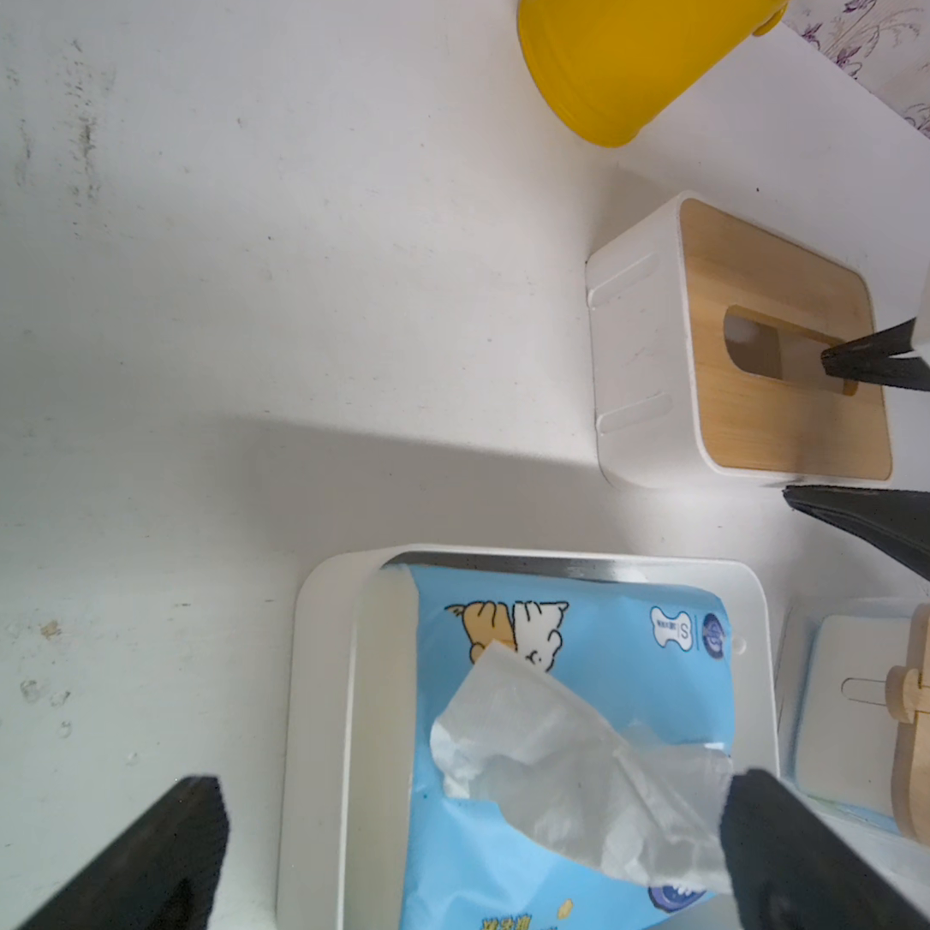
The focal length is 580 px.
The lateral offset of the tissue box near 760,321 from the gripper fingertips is 0.134 metres to the right.
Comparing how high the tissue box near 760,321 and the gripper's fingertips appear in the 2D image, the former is higher.
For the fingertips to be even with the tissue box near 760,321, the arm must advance 0.212 metres.
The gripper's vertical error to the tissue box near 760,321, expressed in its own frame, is 0.025 metres up.
